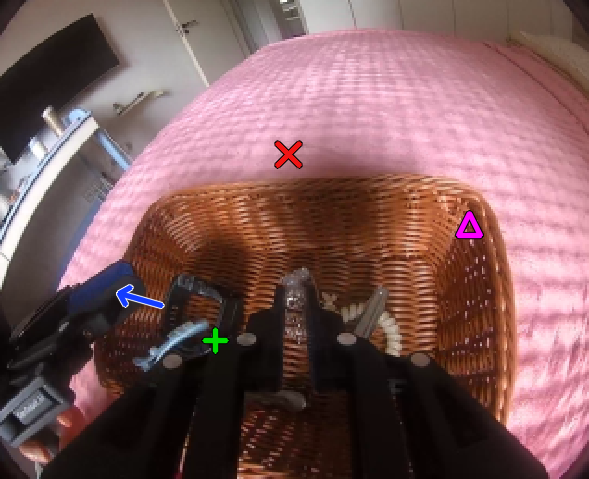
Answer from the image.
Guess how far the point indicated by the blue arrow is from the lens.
about 91mm
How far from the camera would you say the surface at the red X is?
about 287mm
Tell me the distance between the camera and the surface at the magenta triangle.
about 124mm
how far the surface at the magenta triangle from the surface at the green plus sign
about 183mm
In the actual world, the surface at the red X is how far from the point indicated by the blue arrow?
about 248mm
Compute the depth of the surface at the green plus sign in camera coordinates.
about 143mm
